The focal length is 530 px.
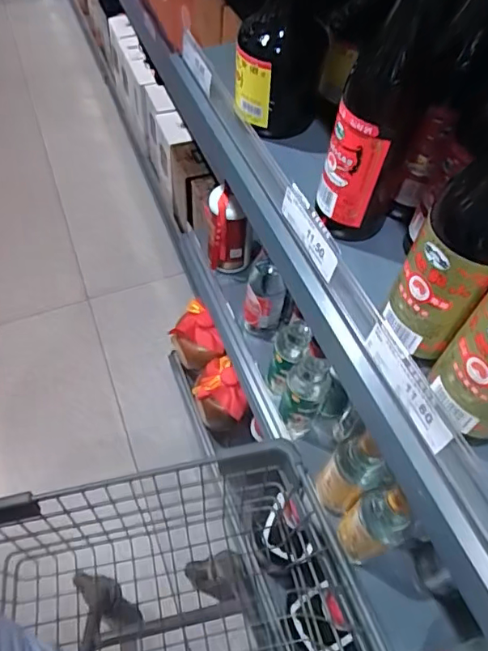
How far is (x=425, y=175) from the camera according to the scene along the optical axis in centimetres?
47.9

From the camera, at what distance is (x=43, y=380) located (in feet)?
4.510

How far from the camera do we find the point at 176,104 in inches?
53.83

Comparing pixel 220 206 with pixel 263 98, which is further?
pixel 220 206

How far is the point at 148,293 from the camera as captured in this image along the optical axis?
4.952 ft

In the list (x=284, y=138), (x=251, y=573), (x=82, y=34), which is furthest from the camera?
(x=82, y=34)

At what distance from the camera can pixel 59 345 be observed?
1.424 m

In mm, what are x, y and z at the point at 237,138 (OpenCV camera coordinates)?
(-8, -221, 615)

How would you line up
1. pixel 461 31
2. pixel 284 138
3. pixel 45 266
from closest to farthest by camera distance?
pixel 461 31, pixel 284 138, pixel 45 266

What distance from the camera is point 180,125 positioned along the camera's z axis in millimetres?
1374

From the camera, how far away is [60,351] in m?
1.416

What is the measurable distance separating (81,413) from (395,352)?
1.072 metres

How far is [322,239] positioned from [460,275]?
0.491ft

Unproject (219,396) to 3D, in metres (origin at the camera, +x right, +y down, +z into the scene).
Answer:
(-0.050, 0.140, 1.066)

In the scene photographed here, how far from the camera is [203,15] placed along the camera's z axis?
945 millimetres

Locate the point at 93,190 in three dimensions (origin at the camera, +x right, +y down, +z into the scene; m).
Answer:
(-0.532, -0.475, 1.818)

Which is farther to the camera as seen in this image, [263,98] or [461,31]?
[263,98]

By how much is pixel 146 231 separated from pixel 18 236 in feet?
1.356

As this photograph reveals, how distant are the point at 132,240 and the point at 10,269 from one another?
375 millimetres

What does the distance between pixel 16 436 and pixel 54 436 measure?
0.301ft

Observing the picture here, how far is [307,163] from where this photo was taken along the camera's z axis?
60.0 cm

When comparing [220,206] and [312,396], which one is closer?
[312,396]

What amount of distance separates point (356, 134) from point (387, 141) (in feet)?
0.082
